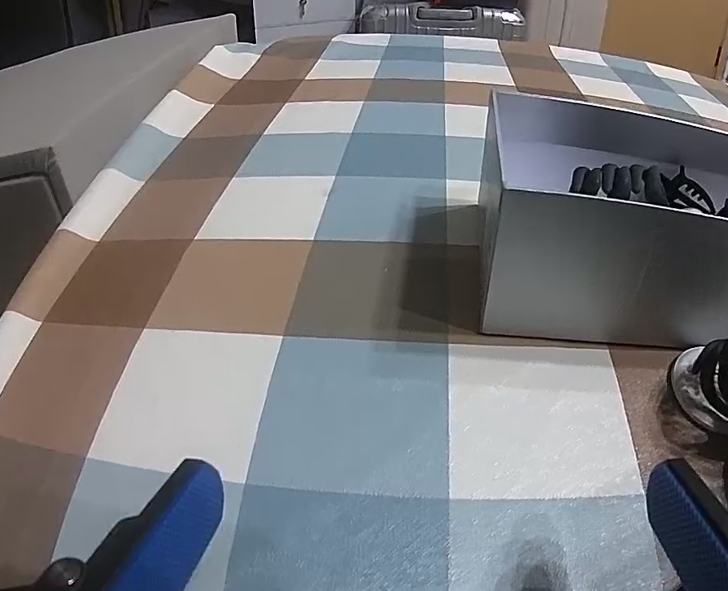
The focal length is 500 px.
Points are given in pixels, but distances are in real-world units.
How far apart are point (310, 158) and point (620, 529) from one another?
263 mm

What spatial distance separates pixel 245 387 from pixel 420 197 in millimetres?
143

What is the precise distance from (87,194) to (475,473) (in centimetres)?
27.4

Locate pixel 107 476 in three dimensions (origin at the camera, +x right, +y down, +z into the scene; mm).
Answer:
(-90, 60, 149)

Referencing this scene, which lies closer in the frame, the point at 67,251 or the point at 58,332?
the point at 58,332

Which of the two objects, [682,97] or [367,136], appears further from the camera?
[682,97]

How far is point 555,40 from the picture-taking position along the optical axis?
142.0 cm

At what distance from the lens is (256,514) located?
0.139 meters

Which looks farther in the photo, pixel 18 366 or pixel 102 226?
pixel 102 226

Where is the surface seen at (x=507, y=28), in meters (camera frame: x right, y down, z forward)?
(0.381, -0.765, 1.234)

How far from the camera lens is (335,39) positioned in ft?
1.739

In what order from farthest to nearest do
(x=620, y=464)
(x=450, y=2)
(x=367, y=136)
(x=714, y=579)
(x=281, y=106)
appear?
(x=450, y=2)
(x=281, y=106)
(x=367, y=136)
(x=620, y=464)
(x=714, y=579)

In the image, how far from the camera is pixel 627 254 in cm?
15.2

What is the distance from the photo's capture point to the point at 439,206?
0.846 feet

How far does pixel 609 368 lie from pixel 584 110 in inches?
4.88

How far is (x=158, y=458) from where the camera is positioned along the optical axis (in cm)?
15.4

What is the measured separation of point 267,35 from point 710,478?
67.88 inches

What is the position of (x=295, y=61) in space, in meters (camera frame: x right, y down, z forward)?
(-0.076, -0.239, 0.471)

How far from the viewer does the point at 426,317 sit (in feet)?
0.648

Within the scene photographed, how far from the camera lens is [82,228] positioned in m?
0.257

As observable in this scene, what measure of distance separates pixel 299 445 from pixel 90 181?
0.250 metres

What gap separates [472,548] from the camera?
12.7cm

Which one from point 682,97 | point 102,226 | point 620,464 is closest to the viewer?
point 620,464
